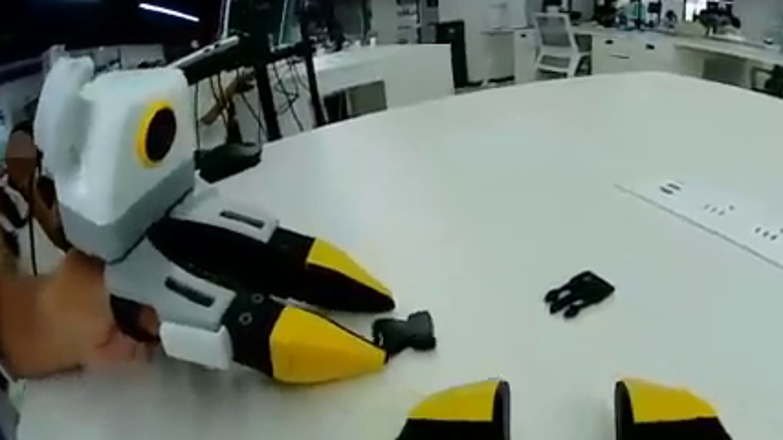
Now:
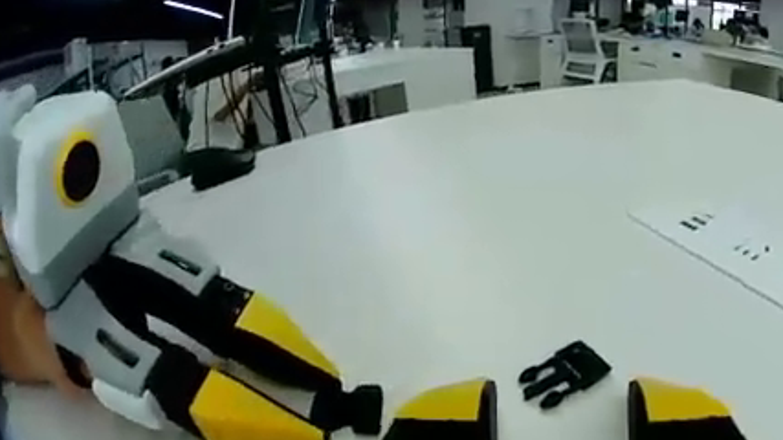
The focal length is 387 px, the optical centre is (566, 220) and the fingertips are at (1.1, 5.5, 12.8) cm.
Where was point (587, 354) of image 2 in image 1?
[595, 280]
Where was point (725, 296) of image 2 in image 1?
[700, 241]
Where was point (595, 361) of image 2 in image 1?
[601, 284]
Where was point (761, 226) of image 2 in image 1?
[731, 190]
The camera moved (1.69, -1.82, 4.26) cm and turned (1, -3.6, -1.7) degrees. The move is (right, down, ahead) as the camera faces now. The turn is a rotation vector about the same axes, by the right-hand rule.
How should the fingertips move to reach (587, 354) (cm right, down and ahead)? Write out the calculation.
In image 1: (595, 280)
Lens distortion: too large to triangulate
Depth by eye: about 14.6 cm
Right of the camera: about 0.8 cm
Down from the camera: about 5.3 cm
Offset = (right, down, depth) - fingertips = (0.8, 5.3, 14.6) - (1.1, 5.5, 12.8) = (-0.3, -0.2, 1.8) cm
Is that point where the fingertips would close? no
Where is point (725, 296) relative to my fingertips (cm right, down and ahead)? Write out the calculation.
In image 1: (700, 241)
Lens distortion: too large to triangulate
Depth by eye: about 17.7 cm
Right of the camera: about 7.8 cm
Down from the camera: about 3.7 cm
Offset = (right, down, depth) - fingertips = (7.8, 3.7, 17.7) - (1.1, 5.5, 12.8) = (6.7, -1.8, 4.9) cm
Is that point where the fingertips would close? no
